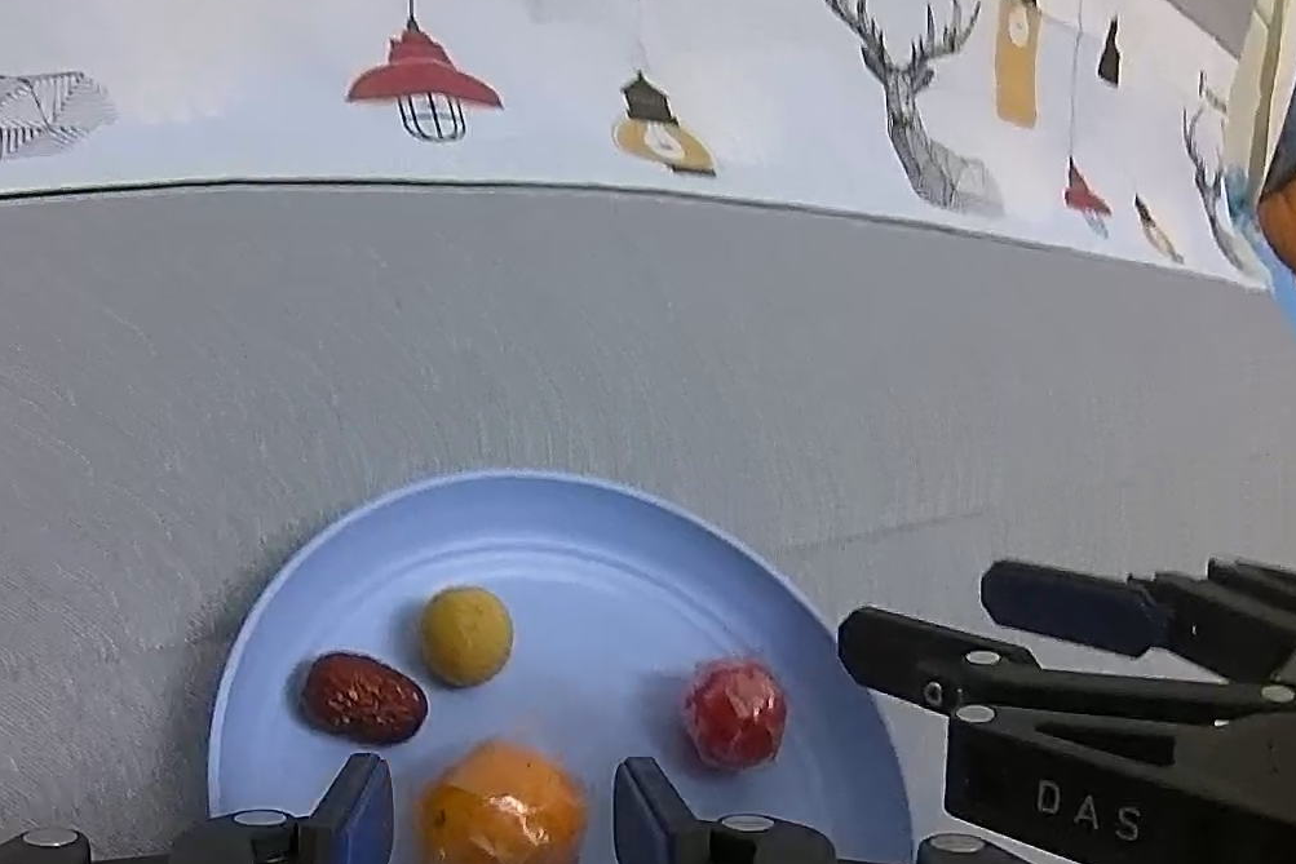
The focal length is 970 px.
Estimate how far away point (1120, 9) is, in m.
0.68
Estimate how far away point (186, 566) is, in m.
0.27
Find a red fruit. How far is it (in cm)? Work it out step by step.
Position in the image: (733, 710)
Edge pixels: (718, 662), (753, 766)
Apparent size = √((753 − 718)² + (766 − 662)²) = 110 px
Actual size ≈ 3.2 cm
Distance from the camera = focal length × actual size ÷ apparent size = 970 × 3.2 ÷ 110 = 28.2 cm
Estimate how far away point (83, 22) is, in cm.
36.6
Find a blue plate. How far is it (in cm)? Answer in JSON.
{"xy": [618, 588], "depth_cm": 30.4}
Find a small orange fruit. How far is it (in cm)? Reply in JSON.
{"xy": [504, 822], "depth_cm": 21.8}
